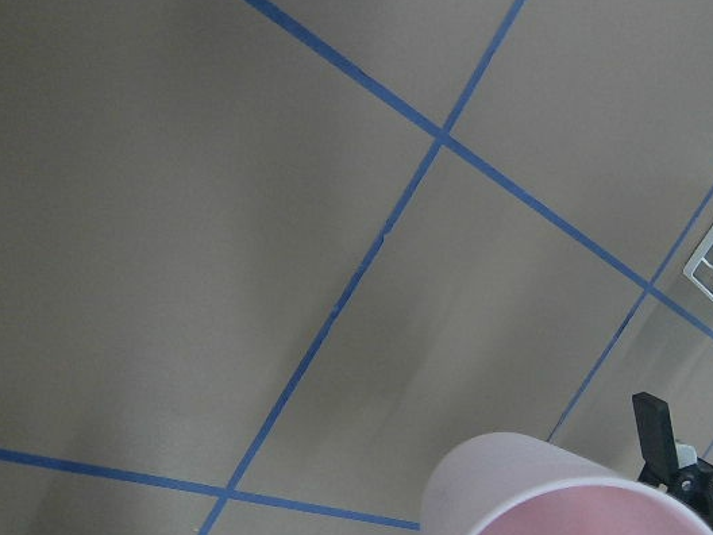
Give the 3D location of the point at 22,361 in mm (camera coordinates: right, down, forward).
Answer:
(-248, 70, 477)

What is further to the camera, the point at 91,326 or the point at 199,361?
the point at 199,361

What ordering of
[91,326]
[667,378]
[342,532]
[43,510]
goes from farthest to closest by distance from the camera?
1. [667,378]
2. [342,532]
3. [43,510]
4. [91,326]

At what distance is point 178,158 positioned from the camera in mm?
473

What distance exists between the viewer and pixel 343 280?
22.65 inches

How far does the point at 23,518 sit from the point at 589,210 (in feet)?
2.02

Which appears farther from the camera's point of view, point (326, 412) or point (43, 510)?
point (326, 412)

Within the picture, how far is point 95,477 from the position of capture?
538 millimetres

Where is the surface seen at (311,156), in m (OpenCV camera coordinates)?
(-0.037, -0.091, 0.518)

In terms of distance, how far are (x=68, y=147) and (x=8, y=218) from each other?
63mm

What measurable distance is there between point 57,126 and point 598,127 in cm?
50.0

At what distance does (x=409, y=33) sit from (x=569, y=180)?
247mm

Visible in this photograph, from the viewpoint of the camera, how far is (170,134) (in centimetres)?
46.5

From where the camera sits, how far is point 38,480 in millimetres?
516

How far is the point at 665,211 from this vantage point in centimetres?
74.0

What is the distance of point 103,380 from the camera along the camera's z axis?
0.51m

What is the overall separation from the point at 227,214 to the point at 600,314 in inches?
19.07

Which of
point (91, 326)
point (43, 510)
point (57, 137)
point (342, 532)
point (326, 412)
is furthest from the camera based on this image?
point (342, 532)

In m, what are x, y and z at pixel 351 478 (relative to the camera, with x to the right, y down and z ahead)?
(-0.005, 0.229, 0.673)

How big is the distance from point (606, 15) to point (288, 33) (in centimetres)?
32.2

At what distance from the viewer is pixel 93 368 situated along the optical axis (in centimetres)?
50.3

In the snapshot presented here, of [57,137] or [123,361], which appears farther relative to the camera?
[123,361]

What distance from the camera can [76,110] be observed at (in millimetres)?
433
